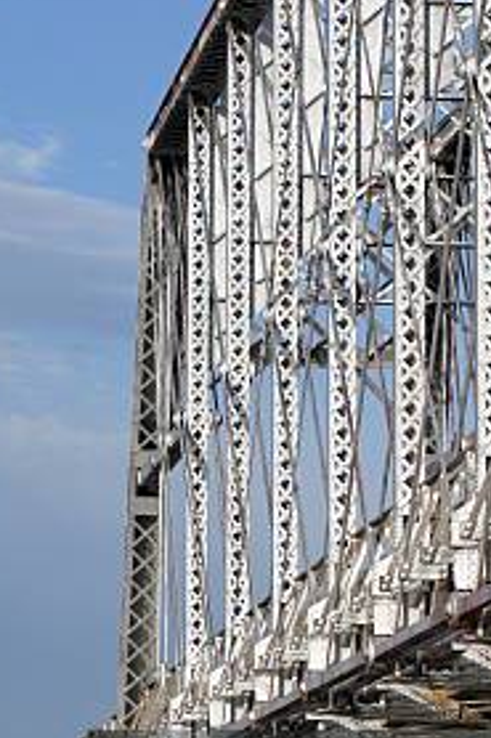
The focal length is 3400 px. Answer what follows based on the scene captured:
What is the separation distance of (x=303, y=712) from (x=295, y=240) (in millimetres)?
7825

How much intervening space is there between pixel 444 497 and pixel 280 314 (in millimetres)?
15989

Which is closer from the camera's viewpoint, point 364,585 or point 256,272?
point 364,585

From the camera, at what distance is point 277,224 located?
5616 cm

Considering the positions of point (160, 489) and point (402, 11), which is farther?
point (160, 489)

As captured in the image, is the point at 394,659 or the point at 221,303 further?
the point at 221,303

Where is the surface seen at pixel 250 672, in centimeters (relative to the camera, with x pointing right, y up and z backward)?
(9, -483, -5392)

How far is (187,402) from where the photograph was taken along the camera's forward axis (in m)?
67.4

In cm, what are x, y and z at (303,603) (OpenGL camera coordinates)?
(86, -345, -4987)

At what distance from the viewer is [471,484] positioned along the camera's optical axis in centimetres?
3945

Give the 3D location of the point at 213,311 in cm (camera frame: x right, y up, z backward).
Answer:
(-62, 110, -6601)

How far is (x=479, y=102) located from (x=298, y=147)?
13.9 meters

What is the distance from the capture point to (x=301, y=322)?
54.3 metres

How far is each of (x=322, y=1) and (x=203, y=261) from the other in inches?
383

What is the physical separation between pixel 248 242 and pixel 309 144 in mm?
5920

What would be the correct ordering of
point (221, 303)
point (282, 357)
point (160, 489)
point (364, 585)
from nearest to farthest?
point (364, 585) → point (282, 357) → point (221, 303) → point (160, 489)

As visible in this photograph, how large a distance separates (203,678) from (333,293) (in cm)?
1172

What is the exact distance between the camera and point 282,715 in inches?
2053

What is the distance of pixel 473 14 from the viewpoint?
41886 mm

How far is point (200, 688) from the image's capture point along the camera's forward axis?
60.2 meters

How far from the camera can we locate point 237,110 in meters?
62.5

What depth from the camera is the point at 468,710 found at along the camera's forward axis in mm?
46889

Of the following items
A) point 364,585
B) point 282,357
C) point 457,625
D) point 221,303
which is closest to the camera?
point 457,625
